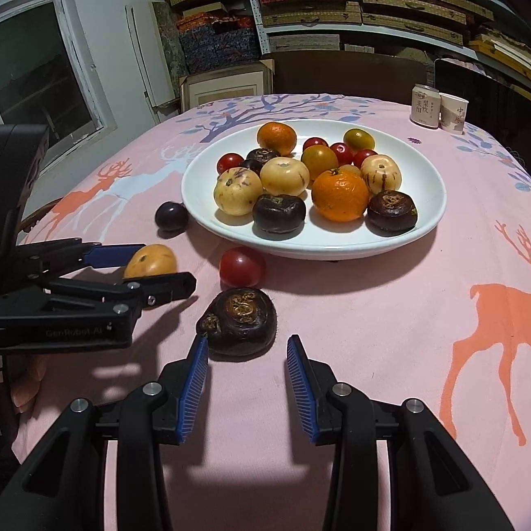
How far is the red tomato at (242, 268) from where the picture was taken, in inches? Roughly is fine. about 6in
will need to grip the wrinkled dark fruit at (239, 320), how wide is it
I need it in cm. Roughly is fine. about 5cm
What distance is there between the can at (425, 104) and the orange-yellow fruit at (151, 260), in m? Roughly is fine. about 0.56m
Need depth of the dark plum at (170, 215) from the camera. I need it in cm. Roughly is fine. about 22cm
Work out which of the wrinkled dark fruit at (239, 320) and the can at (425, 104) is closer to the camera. the wrinkled dark fruit
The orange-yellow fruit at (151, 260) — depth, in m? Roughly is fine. about 0.16m
